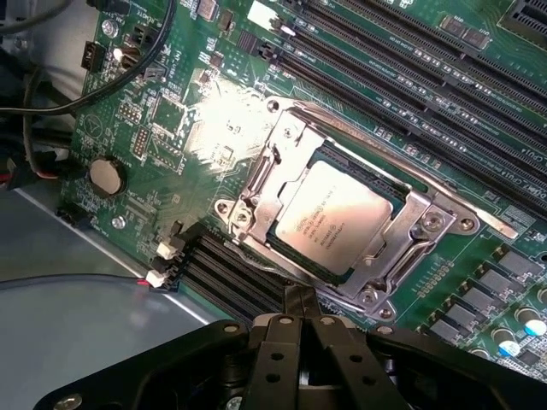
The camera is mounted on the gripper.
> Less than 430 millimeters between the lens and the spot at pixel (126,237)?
yes
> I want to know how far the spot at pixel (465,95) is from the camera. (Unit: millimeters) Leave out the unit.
120
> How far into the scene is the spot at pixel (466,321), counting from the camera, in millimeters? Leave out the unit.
142
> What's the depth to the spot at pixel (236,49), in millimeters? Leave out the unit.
144
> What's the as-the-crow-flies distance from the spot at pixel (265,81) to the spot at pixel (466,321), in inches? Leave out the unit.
5.3
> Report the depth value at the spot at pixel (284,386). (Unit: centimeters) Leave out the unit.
7.4
